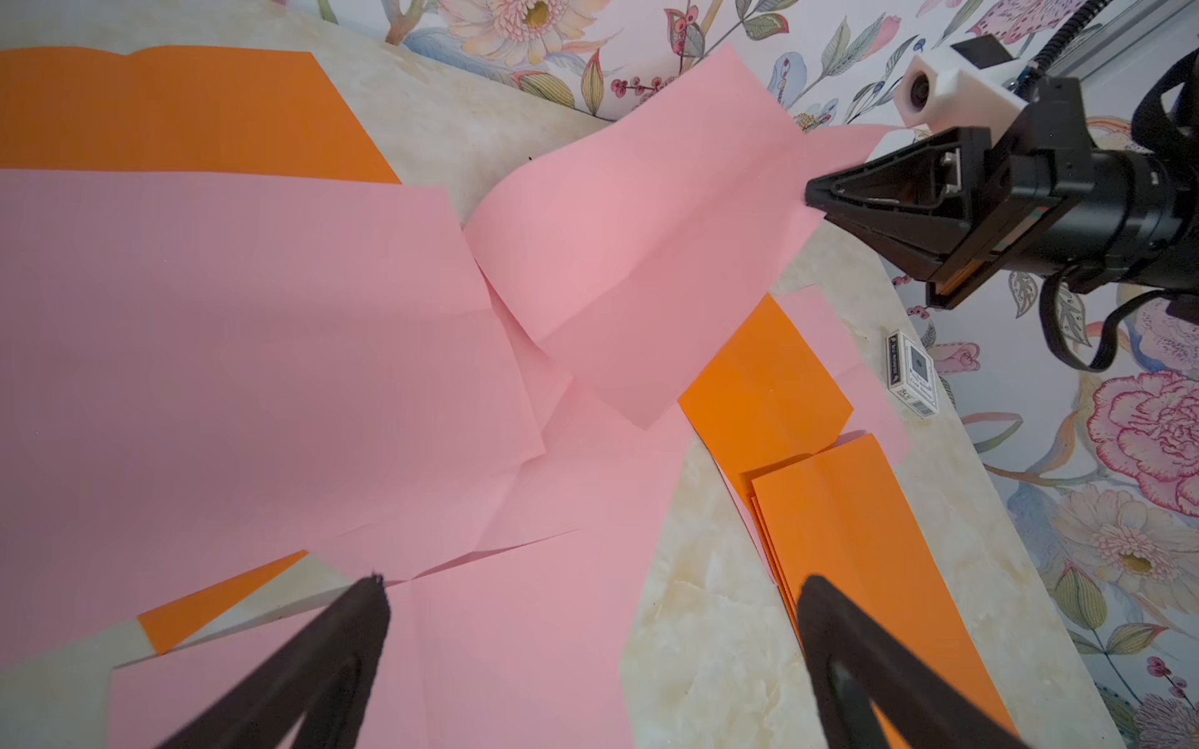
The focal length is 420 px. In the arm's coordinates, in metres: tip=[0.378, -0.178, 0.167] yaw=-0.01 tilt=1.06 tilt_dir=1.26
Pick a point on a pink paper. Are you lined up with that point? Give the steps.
Pink paper: pixel (264, 383)
Going straight down, the gripper lands at: (456, 613)
Gap right in the picture ≈ -0.112 m
Gap up in the picture ≈ 0.097 m
Picture right, in the arm's axes = (cos(yaw), sin(yaw)) = (cos(-0.01), sin(-0.01)) = (1.000, -0.010)
Picture up, in the arm's axes = (-sin(yaw), cos(yaw)) = (0.010, 1.000)
Move = gap right * picture right + gap up * picture up = -0.112 * (1.000, -0.010) + 0.097 * (0.010, 1.000) = (-0.111, 0.098) m
Goal = tip + move = (0.378, -0.178) + (-0.111, 0.098) = (0.267, -0.080) m
Distance to move = sqrt((-0.111)^2 + 0.098^2) = 0.148 m
Lined up (within 0.02 m)? 0.148 >= 0.02, so no
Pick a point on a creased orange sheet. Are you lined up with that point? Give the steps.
Creased orange sheet: pixel (843, 532)
Going straight down, the gripper lands at: (456, 613)
Gap right in the picture ≈ 0.319 m
Gap up in the picture ≈ 0.057 m
Picture right, in the arm's axes = (cos(yaw), sin(yaw)) = (cos(-0.01), sin(-0.01)) = (1.000, -0.010)
Picture up, in the arm's axes = (-sin(yaw), cos(yaw)) = (0.010, 1.000)
Move = gap right * picture right + gap up * picture up = 0.319 * (1.000, -0.010) + 0.057 * (0.010, 1.000) = (0.320, 0.054) m
Goal = tip + move = (0.378, -0.178) + (0.320, 0.054) = (0.698, -0.124) m
Distance to move = sqrt(0.320^2 + 0.054^2) = 0.325 m
Lined up (within 0.02 m)? 0.325 >= 0.02, so no
